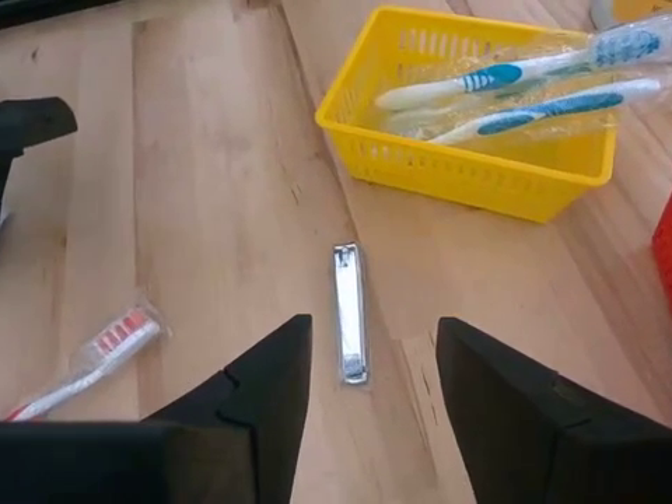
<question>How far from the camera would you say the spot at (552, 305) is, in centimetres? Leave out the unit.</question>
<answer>24.5</answer>
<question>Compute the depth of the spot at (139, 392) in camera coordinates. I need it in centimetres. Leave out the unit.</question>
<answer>24.4</answer>
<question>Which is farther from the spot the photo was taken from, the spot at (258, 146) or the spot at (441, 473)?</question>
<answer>spot at (258, 146)</answer>
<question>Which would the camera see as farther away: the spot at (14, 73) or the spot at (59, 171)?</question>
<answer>spot at (14, 73)</answer>
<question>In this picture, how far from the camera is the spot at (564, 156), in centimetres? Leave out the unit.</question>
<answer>26.8</answer>
